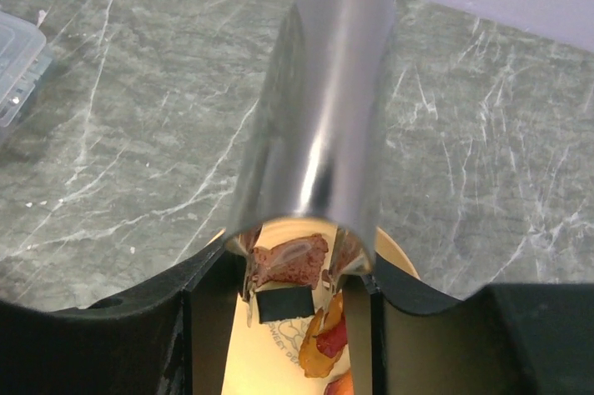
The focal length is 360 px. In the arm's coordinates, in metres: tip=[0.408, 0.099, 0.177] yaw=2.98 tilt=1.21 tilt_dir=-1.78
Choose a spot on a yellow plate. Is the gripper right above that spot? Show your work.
Yellow plate: pixel (264, 370)
Where the gripper would land: (278, 277)
Gap right in the image ≈ -0.009 m
Gap up in the image ≈ -0.069 m
Image right, in the arm's axes = (cos(yaw), sin(yaw)) = (cos(2.98), sin(2.98)) = (-0.987, 0.161)
Image up, in the arm's axes = (-sin(yaw), cos(yaw)) = (-0.161, -0.987)
Move = gap right × image right + gap up × image up = -0.009 × (-0.987, 0.161) + (-0.069) × (-0.161, -0.987) = (0.020, 0.067) m
Goal = tip + move = (0.408, 0.099) + (0.020, 0.067) = (0.428, 0.166) m
Distance to move = √(0.020² + 0.067²) = 0.070 m
Lined up (within 0.02 m)? 0.070 ≥ 0.02, so no
